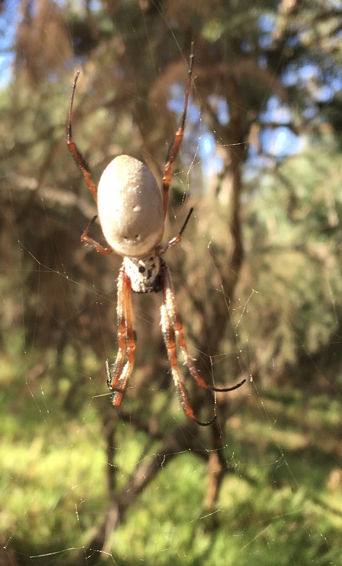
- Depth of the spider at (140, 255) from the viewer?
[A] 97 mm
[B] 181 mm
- A
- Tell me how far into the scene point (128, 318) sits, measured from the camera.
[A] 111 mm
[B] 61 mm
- A
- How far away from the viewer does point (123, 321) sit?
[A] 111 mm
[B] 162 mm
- A
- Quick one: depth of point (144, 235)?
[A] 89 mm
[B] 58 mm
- A
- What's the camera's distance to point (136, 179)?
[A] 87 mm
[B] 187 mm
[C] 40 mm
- A
